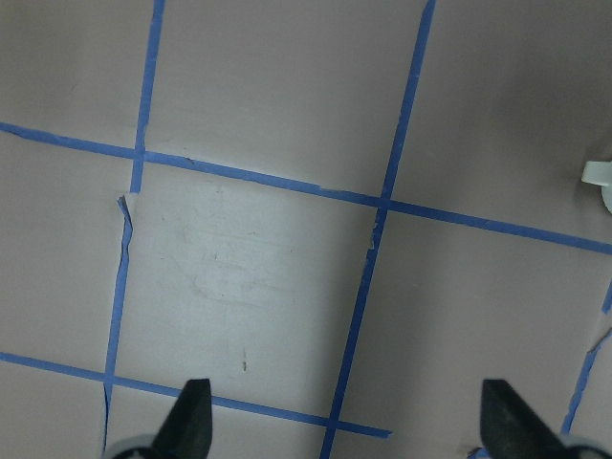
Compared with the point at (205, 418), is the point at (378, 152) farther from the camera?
Yes.
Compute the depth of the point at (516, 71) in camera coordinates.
Approx. 0.406 m.
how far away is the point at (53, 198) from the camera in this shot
Approx. 0.438 m.
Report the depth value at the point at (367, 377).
Approx. 0.461 m.
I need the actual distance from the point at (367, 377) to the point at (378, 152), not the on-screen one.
Approx. 0.230 m.
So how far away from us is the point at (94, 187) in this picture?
Approx. 0.435 m.
